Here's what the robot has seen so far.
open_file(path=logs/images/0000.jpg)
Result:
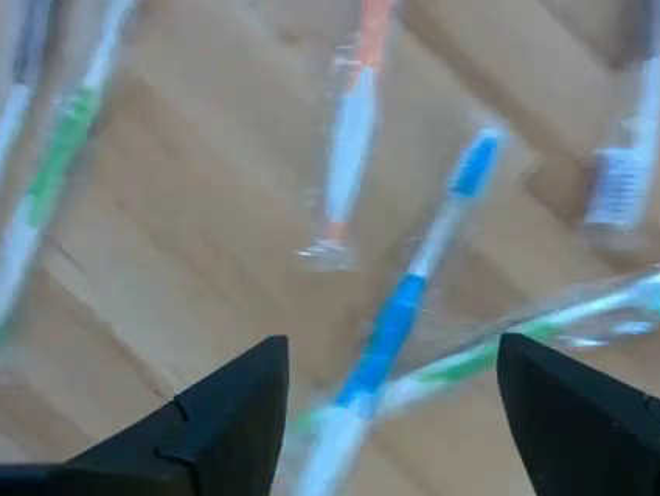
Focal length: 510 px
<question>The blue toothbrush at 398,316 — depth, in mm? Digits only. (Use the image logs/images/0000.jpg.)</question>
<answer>203</answer>
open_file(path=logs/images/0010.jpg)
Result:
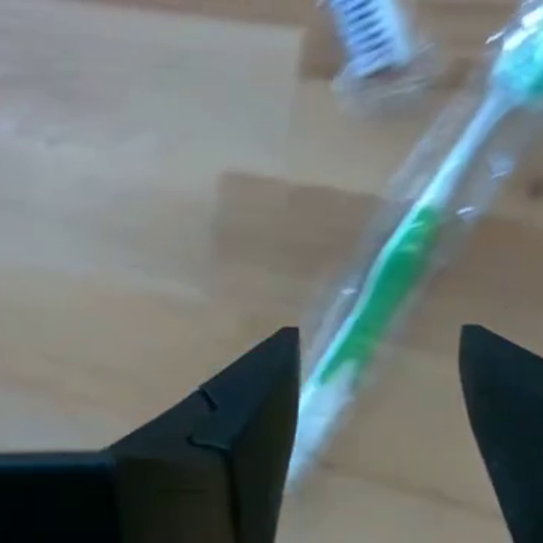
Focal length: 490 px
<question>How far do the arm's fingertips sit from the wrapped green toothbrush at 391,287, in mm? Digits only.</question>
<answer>40</answer>
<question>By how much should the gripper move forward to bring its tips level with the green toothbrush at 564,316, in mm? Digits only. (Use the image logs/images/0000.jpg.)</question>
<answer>92</answer>
